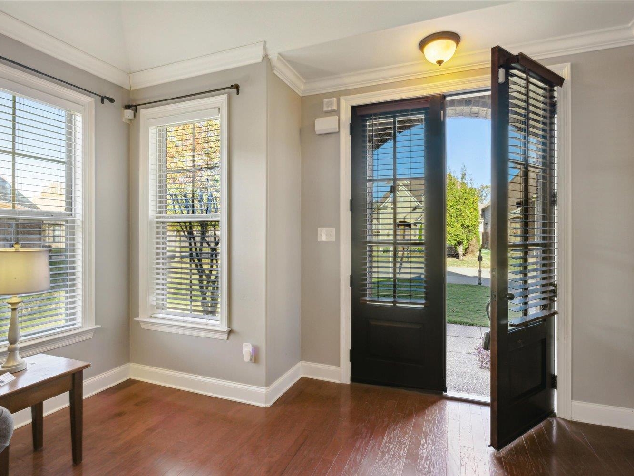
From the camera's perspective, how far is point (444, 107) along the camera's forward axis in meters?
2.72

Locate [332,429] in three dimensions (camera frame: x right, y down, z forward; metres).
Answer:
(0.11, 1.29, 2.27)

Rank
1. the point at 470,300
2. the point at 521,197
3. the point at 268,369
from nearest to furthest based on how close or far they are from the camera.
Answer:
the point at 521,197 → the point at 268,369 → the point at 470,300

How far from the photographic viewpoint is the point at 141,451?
2080 mm

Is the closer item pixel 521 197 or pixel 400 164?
pixel 521 197

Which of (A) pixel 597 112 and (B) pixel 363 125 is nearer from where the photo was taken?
(A) pixel 597 112

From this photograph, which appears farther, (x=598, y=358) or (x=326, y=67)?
(x=326, y=67)

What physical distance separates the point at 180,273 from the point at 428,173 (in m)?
2.25

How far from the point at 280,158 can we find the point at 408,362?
6.60ft

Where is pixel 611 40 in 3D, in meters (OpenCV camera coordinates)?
(1.98, -1.33, 2.18)

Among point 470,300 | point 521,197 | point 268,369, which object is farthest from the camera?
point 470,300

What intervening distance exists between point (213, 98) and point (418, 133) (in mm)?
1696

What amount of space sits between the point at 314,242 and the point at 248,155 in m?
0.96

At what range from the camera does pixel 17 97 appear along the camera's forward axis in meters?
2.37

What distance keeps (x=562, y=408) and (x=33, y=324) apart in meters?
3.80

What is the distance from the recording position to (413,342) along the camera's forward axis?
279 centimetres

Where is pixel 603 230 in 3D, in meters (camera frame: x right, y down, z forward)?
(1.96, -0.05, 2.22)

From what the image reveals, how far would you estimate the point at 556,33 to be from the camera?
2220 millimetres

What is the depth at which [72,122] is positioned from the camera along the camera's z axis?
2706 millimetres

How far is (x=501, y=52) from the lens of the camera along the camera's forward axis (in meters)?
1.98

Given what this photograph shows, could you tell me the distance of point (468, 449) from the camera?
2.02 meters

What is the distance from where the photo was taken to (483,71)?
100 inches

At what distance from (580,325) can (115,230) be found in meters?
3.72
